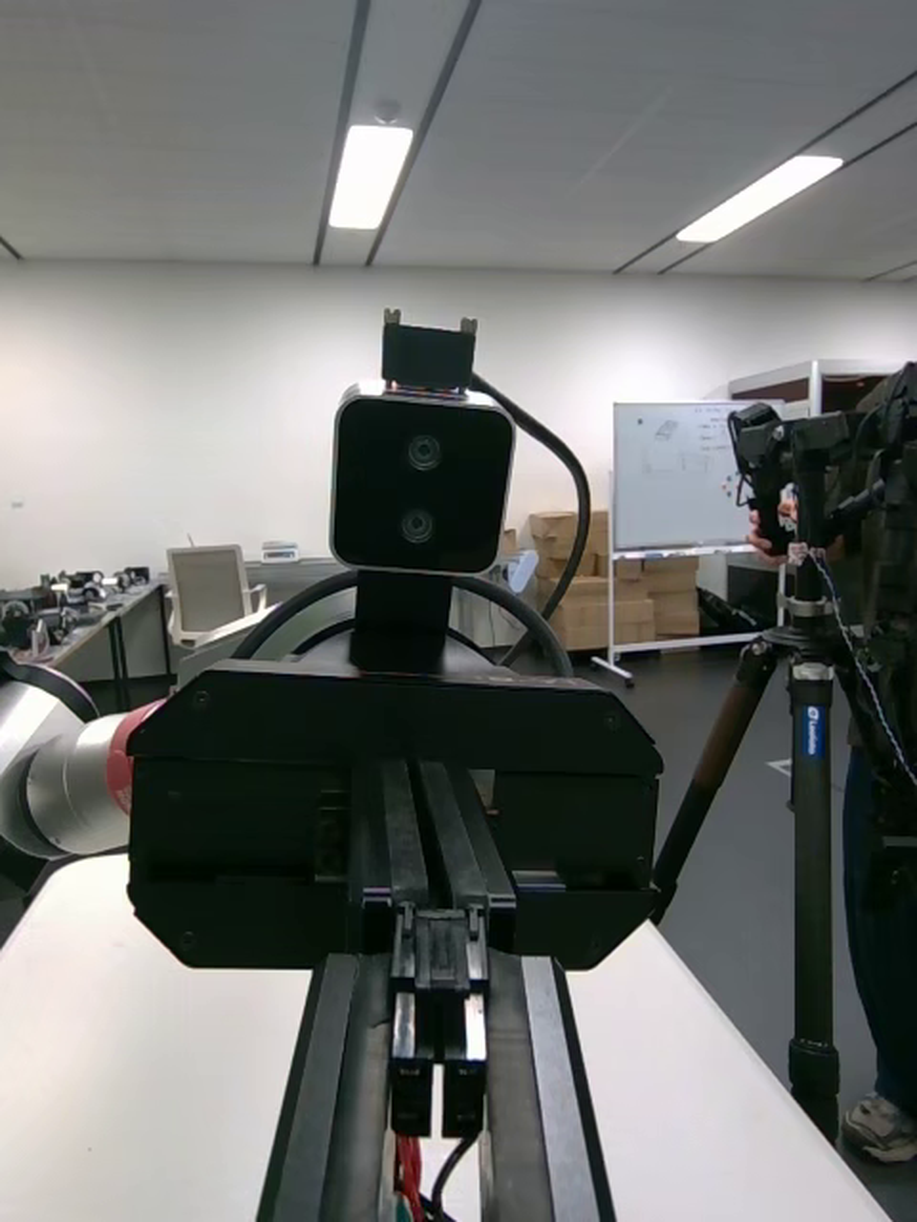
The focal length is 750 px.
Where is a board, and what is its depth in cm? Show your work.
Pixel: (667, 472)
Endpoints: (676, 404), (680, 545)
Span in the image = √((680 − 676)² + (545 − 404)²) = 141 px
Actual span ≈ 92.6 cm
Depth = focal length × actual span / span in the image = 750 × 92.6 / 141 = 492.6 cm
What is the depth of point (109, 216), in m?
4.252
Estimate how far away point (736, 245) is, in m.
5.105
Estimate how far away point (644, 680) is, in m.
4.784
